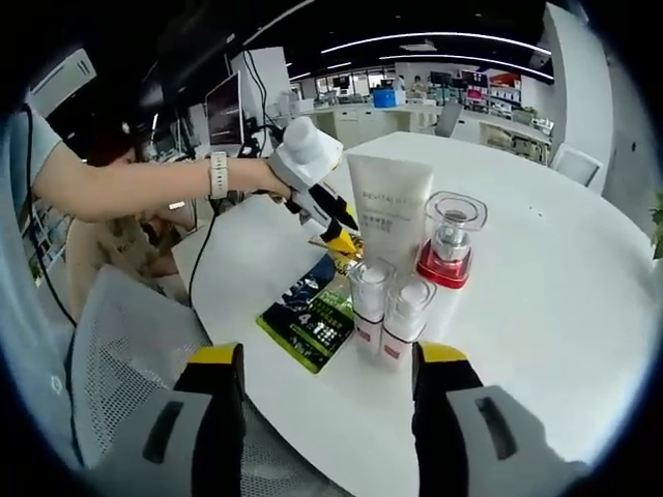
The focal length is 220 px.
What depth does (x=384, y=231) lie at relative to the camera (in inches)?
5.85

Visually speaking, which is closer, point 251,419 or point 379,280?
point 379,280

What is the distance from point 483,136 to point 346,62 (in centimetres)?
444.8

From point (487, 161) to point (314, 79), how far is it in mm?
5685

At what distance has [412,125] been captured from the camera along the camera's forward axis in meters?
2.455

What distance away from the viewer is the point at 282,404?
7.03 inches

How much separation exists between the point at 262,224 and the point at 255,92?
399.7 cm

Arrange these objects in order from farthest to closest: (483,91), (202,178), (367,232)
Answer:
(483,91) > (202,178) > (367,232)

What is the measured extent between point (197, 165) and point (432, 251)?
26.5cm

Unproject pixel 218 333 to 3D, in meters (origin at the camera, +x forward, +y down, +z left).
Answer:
(0.257, 0.118, 0.153)

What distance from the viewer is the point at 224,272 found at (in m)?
0.355

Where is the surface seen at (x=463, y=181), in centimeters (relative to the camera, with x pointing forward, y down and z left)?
(47.4, -17.5, -35.2)

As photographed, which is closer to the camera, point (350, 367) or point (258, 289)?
point (350, 367)

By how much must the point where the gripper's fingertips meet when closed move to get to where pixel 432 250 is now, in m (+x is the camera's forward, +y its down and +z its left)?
(0.003, -0.054, -0.055)

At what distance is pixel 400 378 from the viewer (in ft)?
0.599

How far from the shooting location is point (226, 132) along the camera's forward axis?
56.0cm

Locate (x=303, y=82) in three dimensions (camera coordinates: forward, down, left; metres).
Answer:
(4.489, -4.368, 0.683)

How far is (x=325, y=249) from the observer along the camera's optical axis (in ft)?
1.178

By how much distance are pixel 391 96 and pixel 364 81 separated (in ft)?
10.380

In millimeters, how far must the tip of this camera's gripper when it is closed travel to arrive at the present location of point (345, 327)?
117

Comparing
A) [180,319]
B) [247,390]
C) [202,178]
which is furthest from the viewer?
[180,319]

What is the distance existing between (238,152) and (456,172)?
2.037 ft

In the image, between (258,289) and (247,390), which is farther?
(258,289)

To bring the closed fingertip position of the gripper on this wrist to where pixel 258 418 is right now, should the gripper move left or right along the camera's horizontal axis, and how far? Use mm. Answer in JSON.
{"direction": "left", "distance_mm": 86}

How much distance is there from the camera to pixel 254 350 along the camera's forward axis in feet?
0.766

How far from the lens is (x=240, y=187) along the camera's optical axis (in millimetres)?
254

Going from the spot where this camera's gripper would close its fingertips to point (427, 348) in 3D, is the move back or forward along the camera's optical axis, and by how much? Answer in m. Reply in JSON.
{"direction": "back", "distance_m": 0.036}
